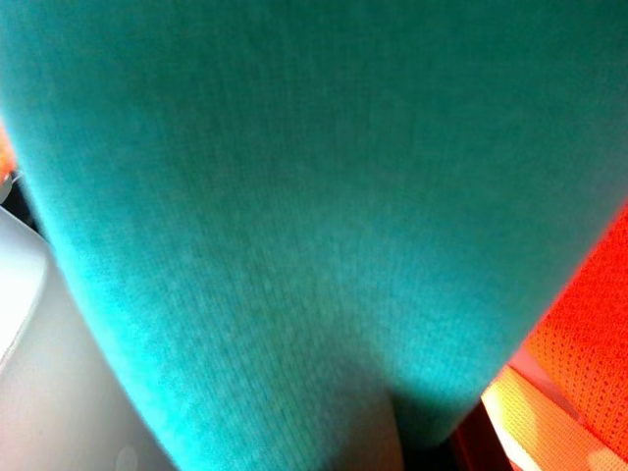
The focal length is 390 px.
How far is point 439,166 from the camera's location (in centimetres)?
5.5

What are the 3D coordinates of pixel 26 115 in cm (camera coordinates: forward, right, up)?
(4.8, -3.6, 1.5)

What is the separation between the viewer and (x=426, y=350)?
60 mm

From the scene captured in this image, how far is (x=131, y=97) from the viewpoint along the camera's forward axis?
49 millimetres

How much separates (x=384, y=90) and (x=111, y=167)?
3.8 cm

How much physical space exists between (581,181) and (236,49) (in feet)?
0.179

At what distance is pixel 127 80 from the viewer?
4.9cm

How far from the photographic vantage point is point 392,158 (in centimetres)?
5.5

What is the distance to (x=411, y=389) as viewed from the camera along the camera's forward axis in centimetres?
6.1

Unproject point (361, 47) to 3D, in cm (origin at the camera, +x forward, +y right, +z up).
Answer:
(5.2, 0.7, 2.5)

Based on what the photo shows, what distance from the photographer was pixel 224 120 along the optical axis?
0.168ft

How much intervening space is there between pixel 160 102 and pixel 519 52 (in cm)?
4.9

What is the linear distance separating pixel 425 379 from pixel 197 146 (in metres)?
0.049

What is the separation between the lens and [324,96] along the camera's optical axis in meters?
0.053

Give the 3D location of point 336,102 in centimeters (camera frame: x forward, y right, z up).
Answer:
(5.3, 0.4, 1.8)

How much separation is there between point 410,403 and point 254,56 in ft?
0.186

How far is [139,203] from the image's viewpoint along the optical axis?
0.051 meters
